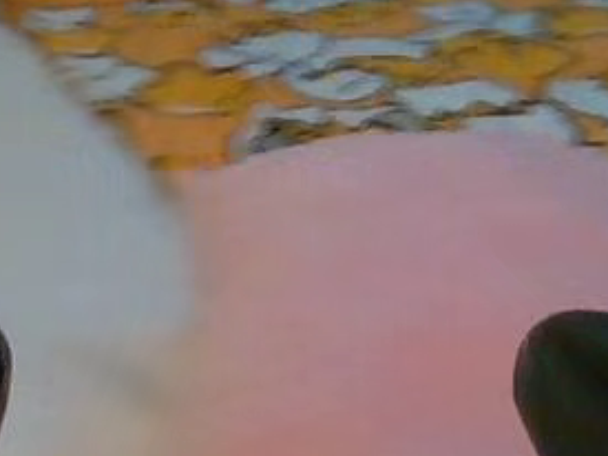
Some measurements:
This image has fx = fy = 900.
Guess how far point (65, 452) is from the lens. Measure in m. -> 0.391 m
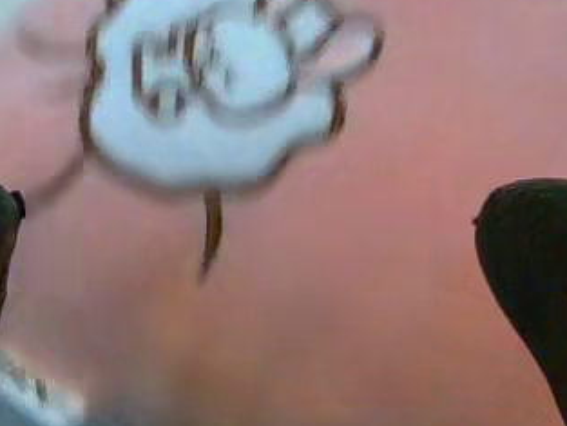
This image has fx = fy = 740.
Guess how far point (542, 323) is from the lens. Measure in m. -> 0.096 m
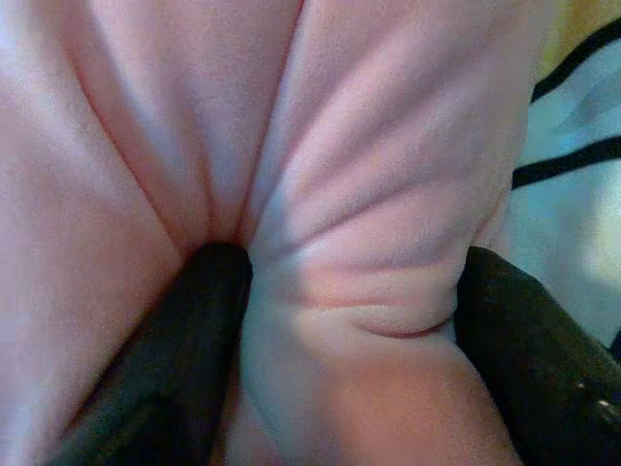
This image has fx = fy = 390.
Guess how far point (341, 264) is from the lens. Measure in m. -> 0.076 m
